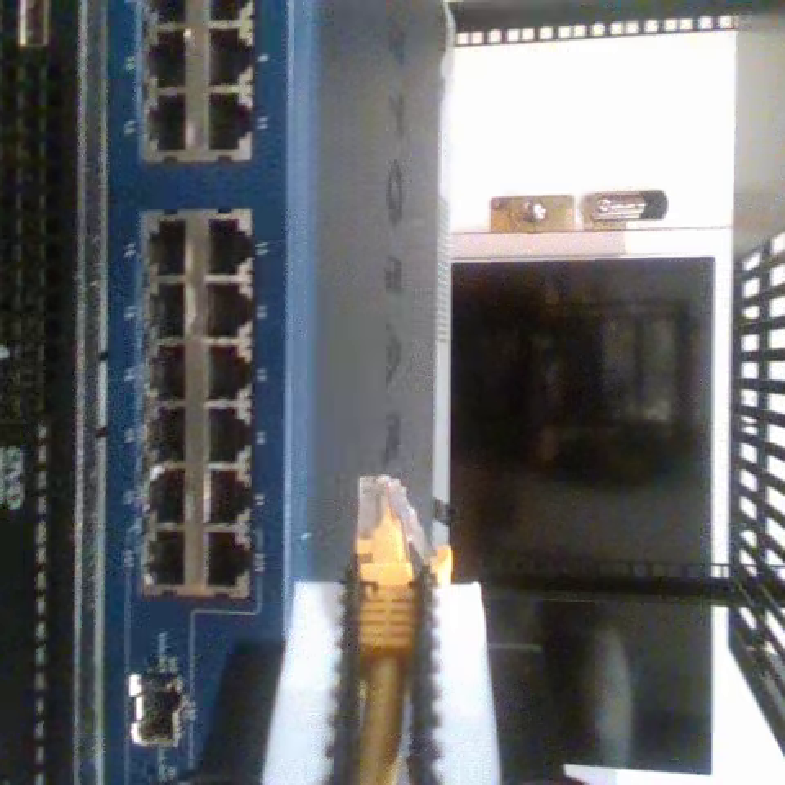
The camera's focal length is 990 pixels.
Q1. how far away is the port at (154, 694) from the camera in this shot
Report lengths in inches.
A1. About 9.1 in.

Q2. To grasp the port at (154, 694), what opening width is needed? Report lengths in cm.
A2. About 1.2 cm.

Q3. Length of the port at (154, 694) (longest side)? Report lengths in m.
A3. About 0.017 m.

